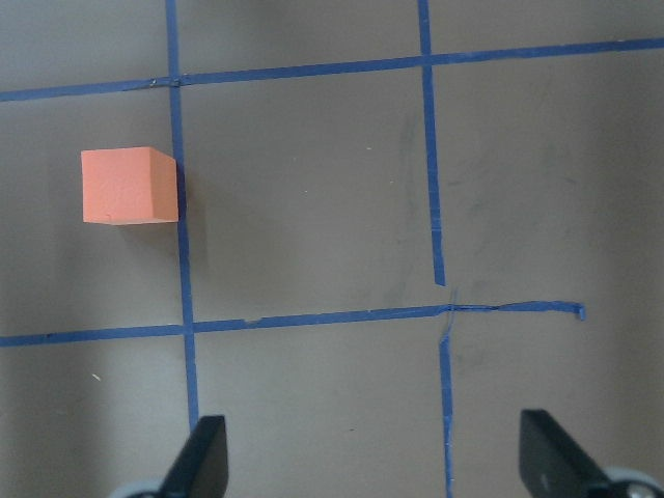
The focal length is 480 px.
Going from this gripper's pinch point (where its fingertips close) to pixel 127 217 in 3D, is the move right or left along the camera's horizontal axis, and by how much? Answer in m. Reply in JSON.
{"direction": "left", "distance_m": 0.187}

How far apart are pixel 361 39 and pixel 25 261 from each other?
0.393 meters

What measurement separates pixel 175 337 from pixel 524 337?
0.337 metres

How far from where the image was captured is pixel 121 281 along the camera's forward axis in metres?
0.470

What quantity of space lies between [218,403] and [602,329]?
37.7 centimetres

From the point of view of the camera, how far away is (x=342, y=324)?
1.528 ft

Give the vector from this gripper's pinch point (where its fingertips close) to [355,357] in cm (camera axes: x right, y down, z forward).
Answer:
(0.9, 4.5, 30.5)

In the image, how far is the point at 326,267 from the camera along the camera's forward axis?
466 mm

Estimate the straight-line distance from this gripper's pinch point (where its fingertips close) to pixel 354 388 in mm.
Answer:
315

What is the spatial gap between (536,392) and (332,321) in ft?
0.683

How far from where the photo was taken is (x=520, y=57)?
1.507ft

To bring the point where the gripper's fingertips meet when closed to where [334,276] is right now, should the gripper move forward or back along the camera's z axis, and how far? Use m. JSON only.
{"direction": "forward", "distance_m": 0.305}

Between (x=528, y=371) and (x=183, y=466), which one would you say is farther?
(x=528, y=371)

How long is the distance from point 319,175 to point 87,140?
229 mm

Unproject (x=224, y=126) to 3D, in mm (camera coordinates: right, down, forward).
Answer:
(-105, -121, 466)

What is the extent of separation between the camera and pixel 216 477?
0.436 ft

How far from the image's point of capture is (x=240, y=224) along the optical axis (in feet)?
1.533

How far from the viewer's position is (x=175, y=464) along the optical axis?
0.386 ft

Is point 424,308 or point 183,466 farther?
point 424,308

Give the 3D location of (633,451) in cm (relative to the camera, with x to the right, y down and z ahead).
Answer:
(28.9, 19.4, 46.1)

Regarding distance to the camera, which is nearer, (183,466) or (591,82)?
(183,466)

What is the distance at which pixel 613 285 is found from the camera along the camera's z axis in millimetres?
460

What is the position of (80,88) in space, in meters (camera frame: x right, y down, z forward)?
(-0.247, -0.158, 0.469)

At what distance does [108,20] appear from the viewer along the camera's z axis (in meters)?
0.467

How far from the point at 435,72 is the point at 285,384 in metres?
0.334
